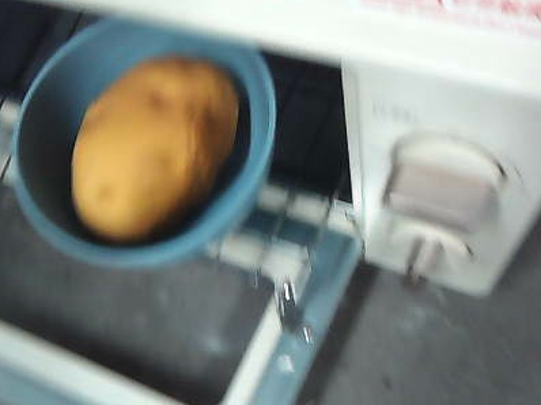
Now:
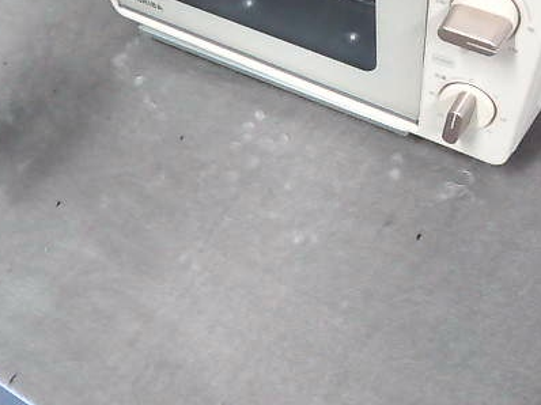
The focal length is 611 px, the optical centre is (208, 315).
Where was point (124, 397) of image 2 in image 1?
out of view
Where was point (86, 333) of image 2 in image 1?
out of view
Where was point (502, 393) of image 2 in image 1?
out of view
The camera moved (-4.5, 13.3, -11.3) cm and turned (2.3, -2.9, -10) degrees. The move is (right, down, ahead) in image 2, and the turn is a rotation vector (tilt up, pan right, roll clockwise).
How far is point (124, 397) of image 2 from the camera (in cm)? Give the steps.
Match in image 1: out of view, so can't triangulate
Estimated depth ≈ 46.8 cm
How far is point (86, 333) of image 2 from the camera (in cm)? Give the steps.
Match in image 1: out of view, so can't triangulate
Estimated depth ≈ 49.5 cm
